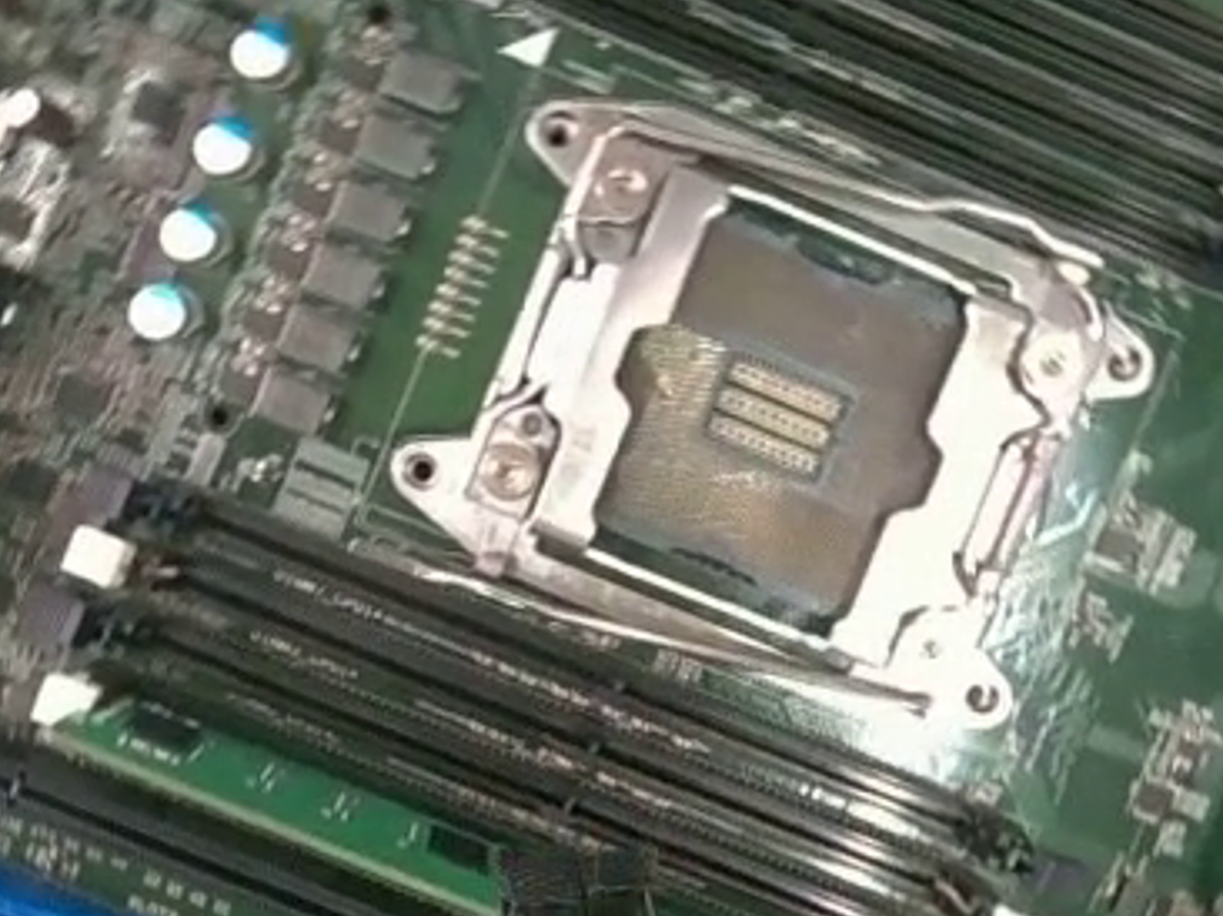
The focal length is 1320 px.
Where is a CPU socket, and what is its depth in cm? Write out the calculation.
Pixel: (786, 396)
Edge pixels: (527, 304), (1039, 509)
Span in the image = √((1039 − 527)² + (509 − 304)²) = 552 px
Real span ≈ 8.4 cm
Distance = focal length × real span ÷ span in the image = 1320 × 8.4 ÷ 552 = 20.1 cm
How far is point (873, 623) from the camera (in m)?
0.201
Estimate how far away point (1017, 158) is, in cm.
19.8
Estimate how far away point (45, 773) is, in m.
0.199
